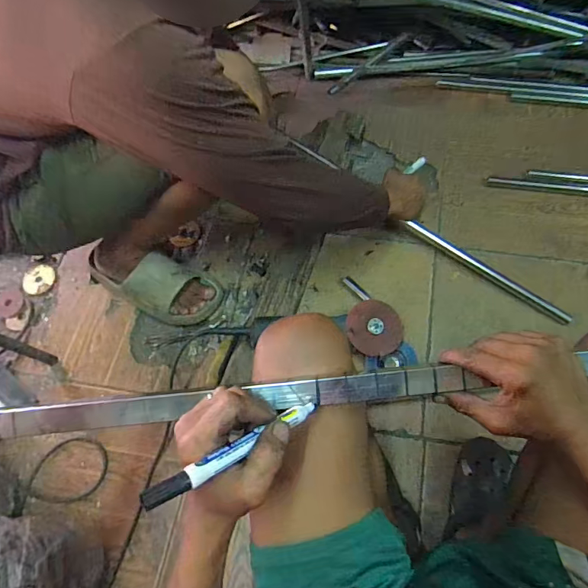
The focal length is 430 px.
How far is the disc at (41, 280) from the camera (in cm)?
94.0
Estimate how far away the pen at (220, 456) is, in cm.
33.1
